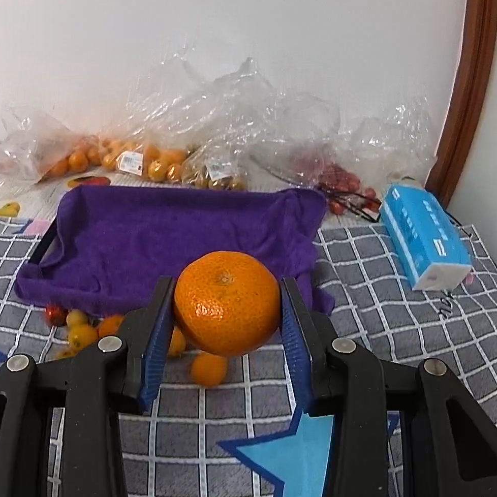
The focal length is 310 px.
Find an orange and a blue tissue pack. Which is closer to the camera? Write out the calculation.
Orange: pixel (225, 296), depth ~ 9.9 cm
Blue tissue pack: pixel (428, 246), depth ~ 32.3 cm
Depths: 9.9 < 32.3
Closer to the camera: orange
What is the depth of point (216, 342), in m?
0.095
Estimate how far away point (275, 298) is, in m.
0.105
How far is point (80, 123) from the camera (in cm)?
59.5
